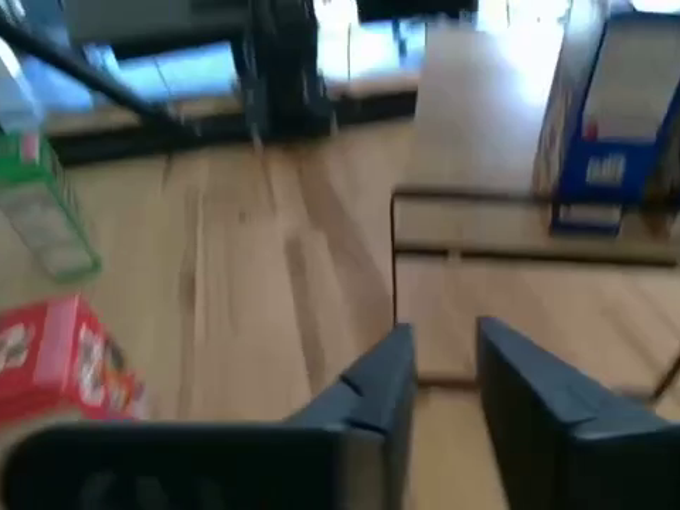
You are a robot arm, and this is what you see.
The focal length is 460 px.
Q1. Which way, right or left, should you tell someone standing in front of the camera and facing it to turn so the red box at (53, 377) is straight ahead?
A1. right

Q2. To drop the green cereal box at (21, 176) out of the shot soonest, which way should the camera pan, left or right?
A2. right

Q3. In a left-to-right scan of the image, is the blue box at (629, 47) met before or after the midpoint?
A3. after

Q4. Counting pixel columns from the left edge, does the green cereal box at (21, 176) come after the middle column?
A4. no

